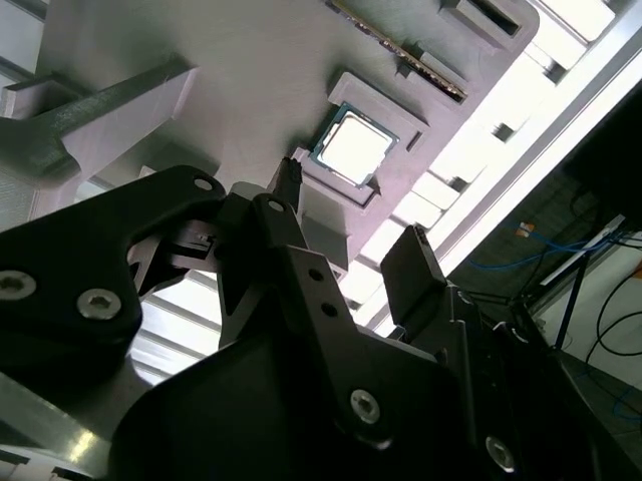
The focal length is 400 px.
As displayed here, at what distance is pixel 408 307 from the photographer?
0.130 m

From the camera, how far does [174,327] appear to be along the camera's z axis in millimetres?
325

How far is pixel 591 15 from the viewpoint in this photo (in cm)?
20.3

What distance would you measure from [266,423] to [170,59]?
208 millimetres

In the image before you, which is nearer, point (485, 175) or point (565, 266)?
point (485, 175)

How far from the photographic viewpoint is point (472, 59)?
208 mm

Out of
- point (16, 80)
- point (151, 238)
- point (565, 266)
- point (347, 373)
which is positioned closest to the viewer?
point (347, 373)

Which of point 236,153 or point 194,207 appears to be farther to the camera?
point 236,153

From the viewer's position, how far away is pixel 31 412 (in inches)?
2.19

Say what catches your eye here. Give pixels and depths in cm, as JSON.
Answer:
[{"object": "cpu", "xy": [356, 149], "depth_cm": 22.1}]

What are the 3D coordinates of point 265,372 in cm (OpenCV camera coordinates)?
(-1.0, 2.4, 7.0)

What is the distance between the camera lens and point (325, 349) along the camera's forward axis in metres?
0.071

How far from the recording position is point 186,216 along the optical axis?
99mm

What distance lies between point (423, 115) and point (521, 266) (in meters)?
1.261

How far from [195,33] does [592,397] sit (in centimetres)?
191.6

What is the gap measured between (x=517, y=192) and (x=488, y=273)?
3.865 ft

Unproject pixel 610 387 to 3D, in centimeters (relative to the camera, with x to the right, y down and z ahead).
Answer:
(112.1, 57.6, 151.5)

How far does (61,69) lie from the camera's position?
216mm
